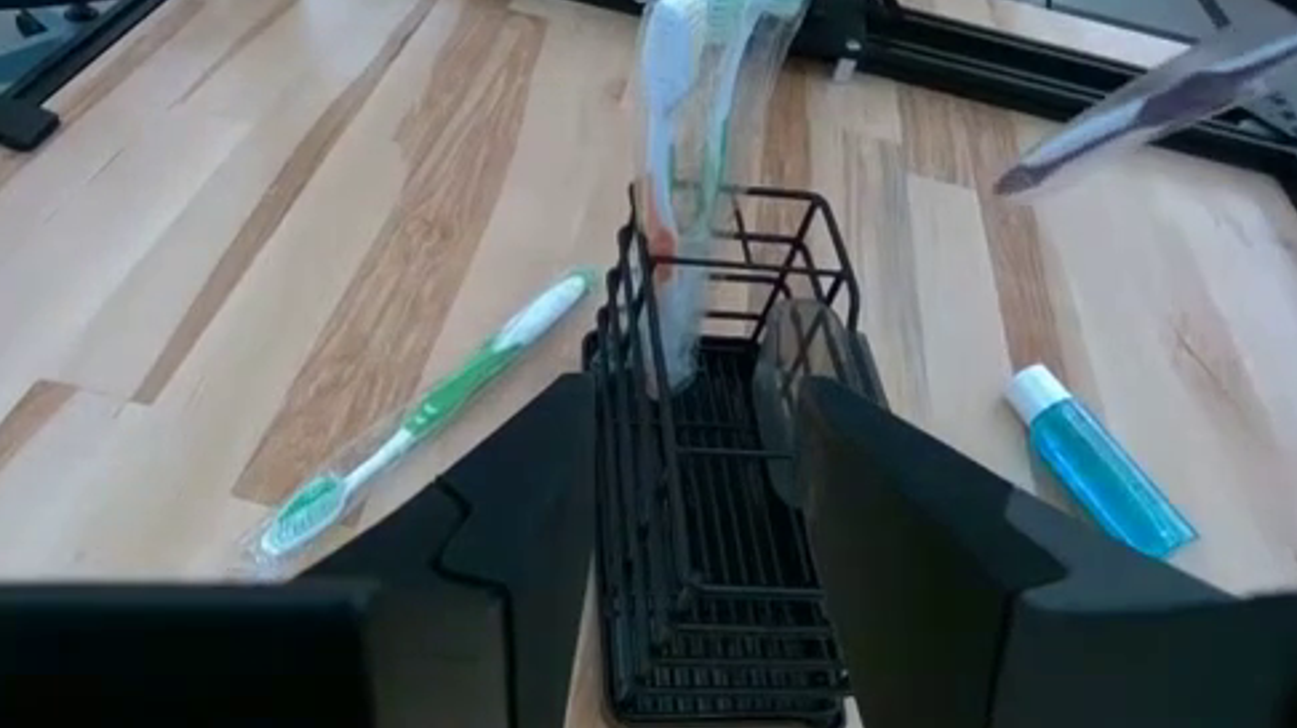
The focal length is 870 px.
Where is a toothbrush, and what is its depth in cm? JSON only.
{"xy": [308, 513], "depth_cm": 30.3}
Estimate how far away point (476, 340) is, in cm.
37.4
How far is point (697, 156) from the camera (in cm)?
27.3
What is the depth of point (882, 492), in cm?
7.7
